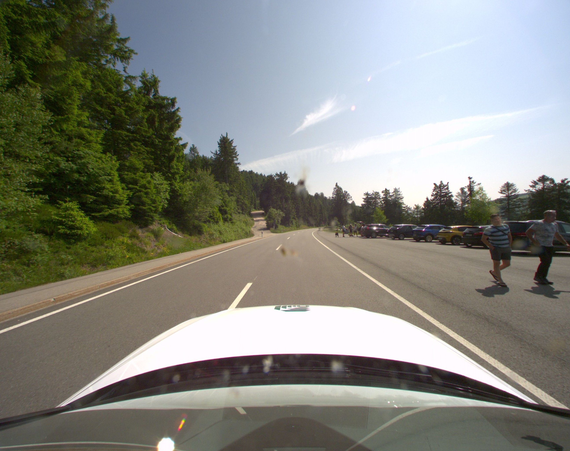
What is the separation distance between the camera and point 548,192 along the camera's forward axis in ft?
178

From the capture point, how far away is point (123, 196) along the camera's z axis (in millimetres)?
12505

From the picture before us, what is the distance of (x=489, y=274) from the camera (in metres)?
5.74

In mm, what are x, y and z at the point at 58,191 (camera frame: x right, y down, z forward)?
(-11455, -1627, 10612)

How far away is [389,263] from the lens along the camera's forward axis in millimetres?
8052

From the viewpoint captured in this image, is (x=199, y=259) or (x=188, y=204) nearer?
(x=199, y=259)

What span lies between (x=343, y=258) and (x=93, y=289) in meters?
8.47

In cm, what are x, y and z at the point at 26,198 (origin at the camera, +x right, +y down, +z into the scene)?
(-801, -76, 651)

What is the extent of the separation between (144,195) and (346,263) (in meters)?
13.4

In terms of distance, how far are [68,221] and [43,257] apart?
199cm

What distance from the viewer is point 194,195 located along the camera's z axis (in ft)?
69.0

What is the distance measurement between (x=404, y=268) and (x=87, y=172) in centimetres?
1516

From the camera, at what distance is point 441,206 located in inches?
3107

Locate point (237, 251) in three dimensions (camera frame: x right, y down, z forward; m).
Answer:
(-3.28, 1.70, 13.53)

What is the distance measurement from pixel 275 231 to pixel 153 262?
4356 cm

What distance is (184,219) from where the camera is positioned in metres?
20.0

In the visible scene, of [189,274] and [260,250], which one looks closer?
[189,274]

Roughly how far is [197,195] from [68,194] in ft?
31.6

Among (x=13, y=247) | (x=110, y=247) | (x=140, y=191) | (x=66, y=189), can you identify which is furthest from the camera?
(x=140, y=191)

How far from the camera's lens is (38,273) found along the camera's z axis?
6570mm

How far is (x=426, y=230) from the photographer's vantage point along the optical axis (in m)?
18.5

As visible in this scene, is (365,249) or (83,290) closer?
(83,290)

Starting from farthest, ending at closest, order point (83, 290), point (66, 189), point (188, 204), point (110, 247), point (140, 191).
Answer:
point (188, 204), point (140, 191), point (66, 189), point (110, 247), point (83, 290)
